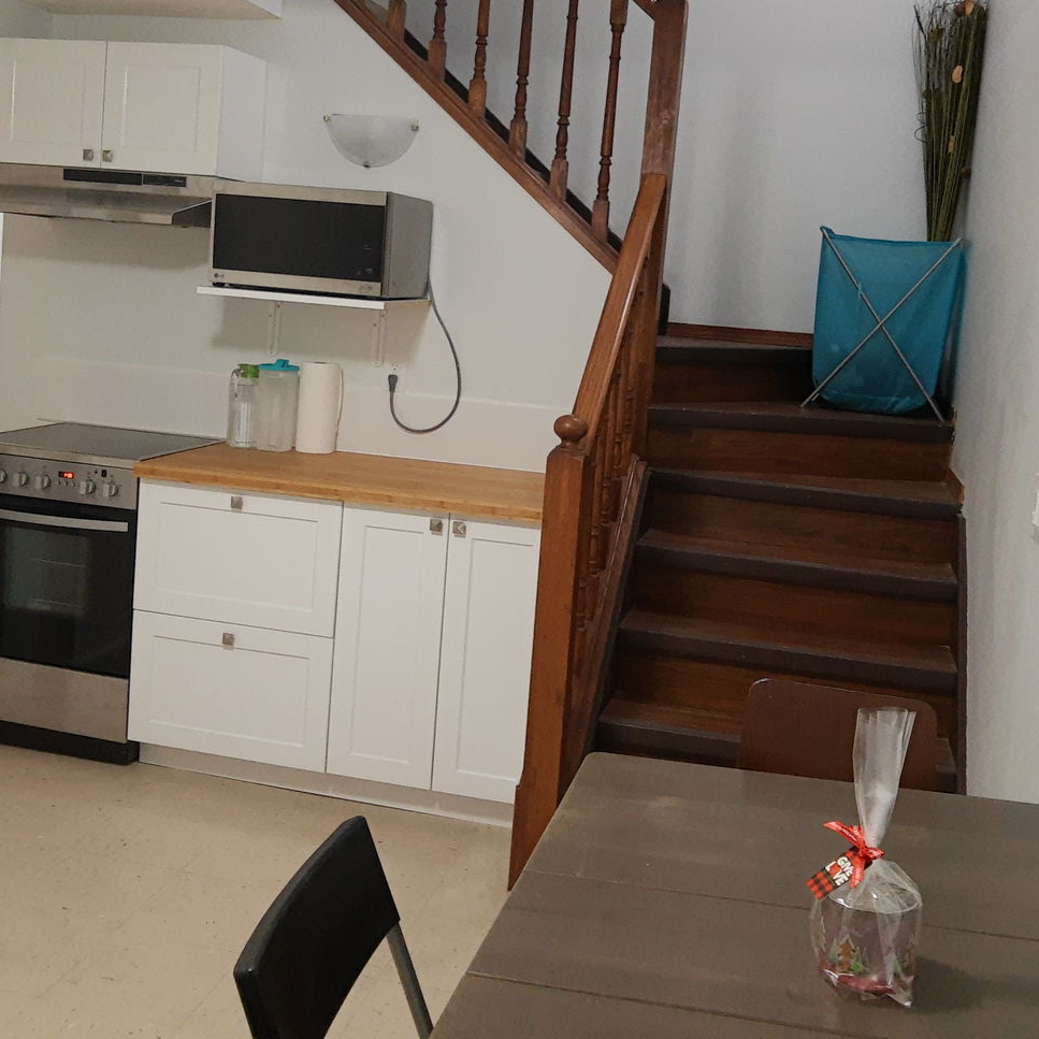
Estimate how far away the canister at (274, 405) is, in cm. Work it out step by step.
Edge pixels: (280, 358), (273, 452)
Actual span: about 29.9 cm
Span in the image = sqrt((280 - 273)^2 + (452 - 358)^2) = 94 px
Focal length: about 1290 px
Distance = focal length * actual span / span in the image = 1290 * 29.9 / 94 = 410.3 cm
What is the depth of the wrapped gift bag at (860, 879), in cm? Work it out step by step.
Edge pixels: (860, 709), (872, 997)
Actual span: about 31.7 cm
Span in the image = sqrt((872 - 860)^2 + (997 - 709)^2) = 288 px
Distance = focal length * actual span / span in the image = 1290 * 31.7 / 288 = 142.0 cm
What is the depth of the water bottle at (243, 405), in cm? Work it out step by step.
Edge pixels: (245, 363), (240, 448)
Actual span: about 27.4 cm
Span in the image = sqrt((245 - 240)^2 + (448 - 363)^2) = 85 px
Distance = focal length * actual span / span in the image = 1290 * 27.4 / 85 = 415.8 cm
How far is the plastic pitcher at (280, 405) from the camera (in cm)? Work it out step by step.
Edge pixels: (280, 358), (274, 452)
Actual span: about 30.0 cm
Span in the image = sqrt((280 - 274)^2 + (452 - 358)^2) = 94 px
Distance = focal length * actual span / span in the image = 1290 * 30.0 / 94 = 411.7 cm
